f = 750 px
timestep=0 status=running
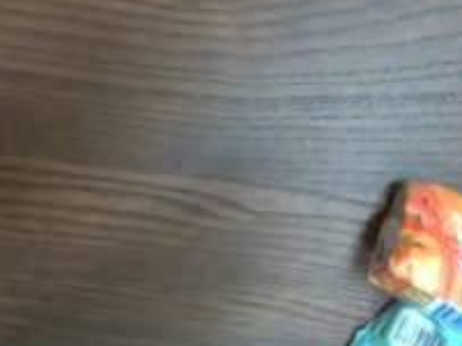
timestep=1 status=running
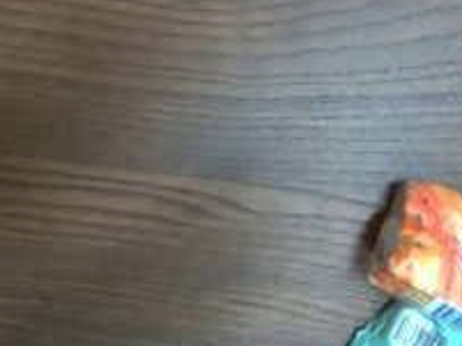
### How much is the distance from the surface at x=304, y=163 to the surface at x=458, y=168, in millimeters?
77

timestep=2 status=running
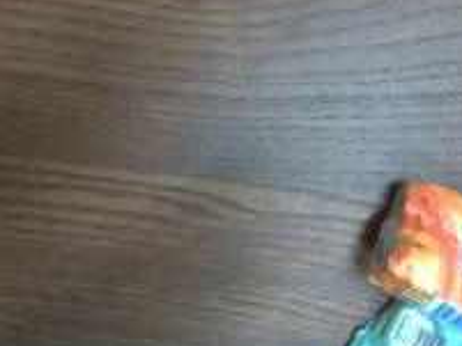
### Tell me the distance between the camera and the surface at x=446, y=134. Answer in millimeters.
364

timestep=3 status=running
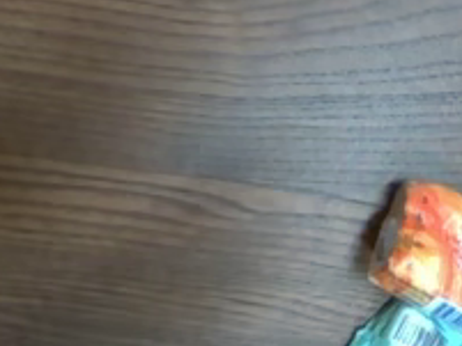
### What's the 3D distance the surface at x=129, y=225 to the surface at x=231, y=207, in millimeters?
49

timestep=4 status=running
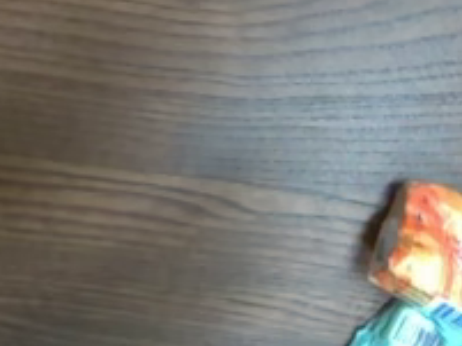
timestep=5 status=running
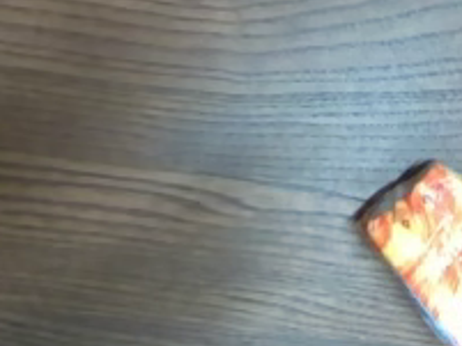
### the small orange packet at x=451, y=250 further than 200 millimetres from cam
Yes

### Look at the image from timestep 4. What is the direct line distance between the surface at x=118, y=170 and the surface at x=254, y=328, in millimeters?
99

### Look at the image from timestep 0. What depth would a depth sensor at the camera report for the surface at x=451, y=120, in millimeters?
364

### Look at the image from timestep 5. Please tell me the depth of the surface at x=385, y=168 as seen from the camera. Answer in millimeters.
365

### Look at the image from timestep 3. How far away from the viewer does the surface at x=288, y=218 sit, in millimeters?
364

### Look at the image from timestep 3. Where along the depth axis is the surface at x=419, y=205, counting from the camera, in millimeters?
338

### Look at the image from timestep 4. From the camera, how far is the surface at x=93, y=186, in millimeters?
361

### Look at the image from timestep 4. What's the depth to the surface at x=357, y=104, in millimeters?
363

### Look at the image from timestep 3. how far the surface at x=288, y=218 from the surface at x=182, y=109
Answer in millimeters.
74

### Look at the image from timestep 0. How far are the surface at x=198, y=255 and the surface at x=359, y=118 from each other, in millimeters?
102

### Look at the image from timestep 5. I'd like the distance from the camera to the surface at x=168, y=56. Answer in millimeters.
360

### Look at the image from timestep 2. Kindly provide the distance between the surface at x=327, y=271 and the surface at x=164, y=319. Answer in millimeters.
81

